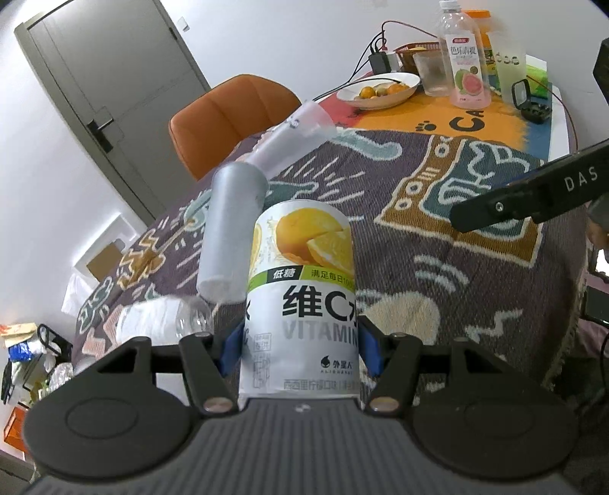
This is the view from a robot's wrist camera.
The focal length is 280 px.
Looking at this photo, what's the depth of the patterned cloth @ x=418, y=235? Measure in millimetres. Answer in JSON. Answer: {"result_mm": 267}
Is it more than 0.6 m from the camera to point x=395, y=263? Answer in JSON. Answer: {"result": false}
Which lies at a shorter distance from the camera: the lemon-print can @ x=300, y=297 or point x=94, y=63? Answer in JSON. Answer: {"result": "lemon-print can @ x=300, y=297"}
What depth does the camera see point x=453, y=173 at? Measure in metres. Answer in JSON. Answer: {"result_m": 0.304}
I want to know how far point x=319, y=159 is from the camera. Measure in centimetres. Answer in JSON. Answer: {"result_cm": 44.4}
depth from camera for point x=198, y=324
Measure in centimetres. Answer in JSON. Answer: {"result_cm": 26.4}
